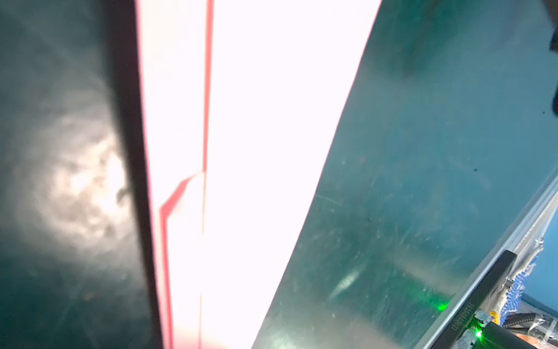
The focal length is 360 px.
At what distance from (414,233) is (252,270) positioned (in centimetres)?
9.5

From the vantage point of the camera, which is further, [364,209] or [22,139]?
[364,209]

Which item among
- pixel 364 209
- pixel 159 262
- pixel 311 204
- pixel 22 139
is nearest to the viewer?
pixel 22 139

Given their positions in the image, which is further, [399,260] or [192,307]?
[399,260]

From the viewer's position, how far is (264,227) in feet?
0.26

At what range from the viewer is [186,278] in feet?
0.21

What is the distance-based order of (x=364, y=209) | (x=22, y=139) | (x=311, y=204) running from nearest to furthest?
(x=22, y=139) → (x=311, y=204) → (x=364, y=209)

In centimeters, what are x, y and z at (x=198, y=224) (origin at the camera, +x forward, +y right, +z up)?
(6.3, -1.5, -0.8)

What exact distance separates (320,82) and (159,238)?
0.04 m

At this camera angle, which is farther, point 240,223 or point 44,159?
point 240,223

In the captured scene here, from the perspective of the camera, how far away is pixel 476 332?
32.5 centimetres

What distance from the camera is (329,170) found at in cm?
8.8

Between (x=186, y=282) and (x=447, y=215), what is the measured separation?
0.15 m

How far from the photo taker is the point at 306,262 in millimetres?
99

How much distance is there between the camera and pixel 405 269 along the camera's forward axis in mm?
168

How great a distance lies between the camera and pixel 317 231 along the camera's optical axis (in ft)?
0.32

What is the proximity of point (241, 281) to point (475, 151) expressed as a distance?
0.13m

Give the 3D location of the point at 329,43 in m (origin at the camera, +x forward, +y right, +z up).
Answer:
(0.068, 0.009, 0.023)

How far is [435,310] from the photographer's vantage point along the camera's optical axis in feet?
0.86

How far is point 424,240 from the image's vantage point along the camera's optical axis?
0.17m

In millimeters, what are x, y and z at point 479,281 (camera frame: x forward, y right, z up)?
(344, 173, -88)

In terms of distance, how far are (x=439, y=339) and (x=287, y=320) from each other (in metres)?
0.25
